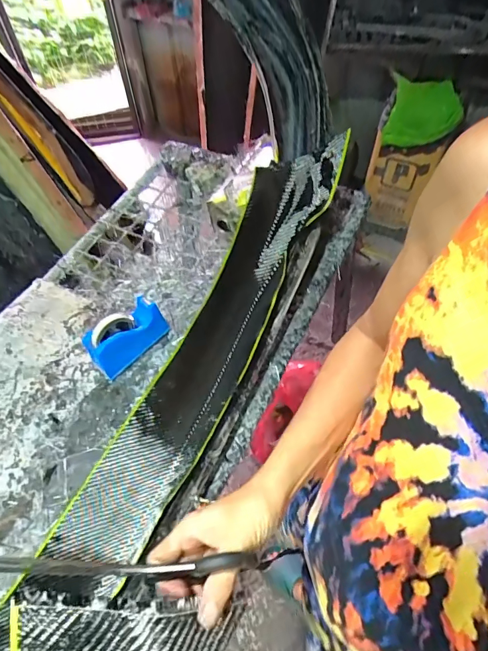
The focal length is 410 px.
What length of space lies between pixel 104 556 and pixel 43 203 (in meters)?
1.379

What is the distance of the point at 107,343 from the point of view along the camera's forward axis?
30.31 inches

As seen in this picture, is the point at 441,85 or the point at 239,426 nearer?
the point at 239,426

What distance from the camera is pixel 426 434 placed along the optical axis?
272mm

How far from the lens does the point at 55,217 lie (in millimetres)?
1611

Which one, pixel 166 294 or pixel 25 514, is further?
pixel 166 294

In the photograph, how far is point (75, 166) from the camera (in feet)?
5.988

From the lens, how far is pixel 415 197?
1.874 meters

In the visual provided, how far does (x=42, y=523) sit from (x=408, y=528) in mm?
615

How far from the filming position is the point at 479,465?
235 mm

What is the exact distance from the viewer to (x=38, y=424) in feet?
2.537

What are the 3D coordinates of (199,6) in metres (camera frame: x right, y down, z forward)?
(-0.150, -1.067, 1.361)

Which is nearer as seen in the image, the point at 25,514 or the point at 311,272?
the point at 25,514

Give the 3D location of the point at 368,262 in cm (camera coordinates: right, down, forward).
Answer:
(63.5, -32.0, 207.7)

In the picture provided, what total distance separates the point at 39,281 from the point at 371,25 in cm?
132.0

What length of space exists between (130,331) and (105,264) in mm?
295

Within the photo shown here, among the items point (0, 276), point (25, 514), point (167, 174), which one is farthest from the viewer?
point (0, 276)

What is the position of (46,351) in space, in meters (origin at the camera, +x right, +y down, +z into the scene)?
(-0.419, 0.054, 0.865)

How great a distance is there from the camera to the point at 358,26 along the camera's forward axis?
1336 mm

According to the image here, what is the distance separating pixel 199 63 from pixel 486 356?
1.757m

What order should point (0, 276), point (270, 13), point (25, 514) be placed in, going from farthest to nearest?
point (0, 276) → point (270, 13) → point (25, 514)

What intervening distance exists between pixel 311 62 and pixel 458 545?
0.969 metres

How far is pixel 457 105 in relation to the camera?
1.584 metres
